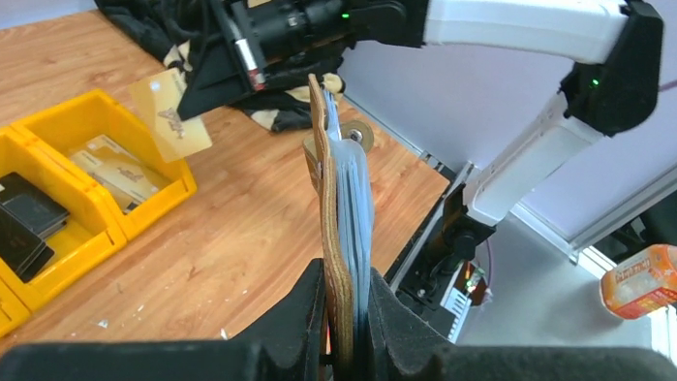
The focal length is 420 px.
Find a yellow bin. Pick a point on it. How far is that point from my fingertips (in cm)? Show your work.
Where the fingertips would meet: at (349, 271), depth ≈ 14.9 cm
Yellow bin: at (91, 115), depth ≈ 55.9 cm
Ahead = object depth - fingertip depth = 55.9 - 14.9 = 41.0 cm
Right of the fingertips ≈ -35.0 cm
Down from the fingertips ≈ -15.8 cm
Total distance = √(ahead² + right² + down²) = √(41.0² + (-35.0)² + (-15.8)²) = 56.2 cm
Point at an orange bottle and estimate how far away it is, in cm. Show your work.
Position in the image: (653, 278)
Opposite edges: (646, 248), (672, 302)
Span in pixels = √((672 - 646)² + (302 - 248)²) = 60 px
True span ≈ 10.3 cm
Depth = focal length × true span / span in pixels = 420 × 10.3 / 60 = 72.1 cm
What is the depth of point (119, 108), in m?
0.549
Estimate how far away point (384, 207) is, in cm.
75.1
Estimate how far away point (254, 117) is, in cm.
74.7
